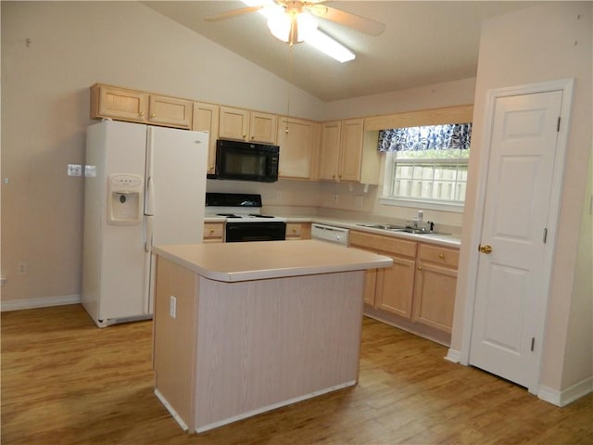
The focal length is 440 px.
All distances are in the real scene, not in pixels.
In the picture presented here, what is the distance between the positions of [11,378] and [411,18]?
3.63 m

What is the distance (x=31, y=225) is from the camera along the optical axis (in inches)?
158

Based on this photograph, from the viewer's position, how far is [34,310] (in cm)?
400

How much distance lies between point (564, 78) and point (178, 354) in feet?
9.14

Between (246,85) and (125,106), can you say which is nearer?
(125,106)

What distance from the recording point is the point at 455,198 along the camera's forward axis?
4293 millimetres

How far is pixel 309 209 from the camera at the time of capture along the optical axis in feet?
18.8

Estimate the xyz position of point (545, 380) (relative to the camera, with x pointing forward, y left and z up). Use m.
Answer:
(2.84, -1.59, -1.01)

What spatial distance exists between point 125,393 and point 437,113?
3.35 meters

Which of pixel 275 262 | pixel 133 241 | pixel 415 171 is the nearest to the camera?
pixel 275 262

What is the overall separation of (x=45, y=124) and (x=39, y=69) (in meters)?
0.47

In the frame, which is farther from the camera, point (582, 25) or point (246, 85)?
point (246, 85)

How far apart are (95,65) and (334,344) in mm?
3338

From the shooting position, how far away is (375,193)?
199 inches

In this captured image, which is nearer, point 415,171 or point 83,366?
point 83,366

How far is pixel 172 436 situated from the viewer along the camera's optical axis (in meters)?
2.19

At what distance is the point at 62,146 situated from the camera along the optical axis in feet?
13.3

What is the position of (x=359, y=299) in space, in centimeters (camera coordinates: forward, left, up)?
(280, -40, -49)

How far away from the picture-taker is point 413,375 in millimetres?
3078

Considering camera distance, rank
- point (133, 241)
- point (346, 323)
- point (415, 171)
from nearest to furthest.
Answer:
point (346, 323) → point (133, 241) → point (415, 171)

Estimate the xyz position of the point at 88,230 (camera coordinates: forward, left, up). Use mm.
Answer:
(3977, 1866, -71)

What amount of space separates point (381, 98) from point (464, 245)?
7.27 ft

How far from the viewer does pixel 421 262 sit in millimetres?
3760
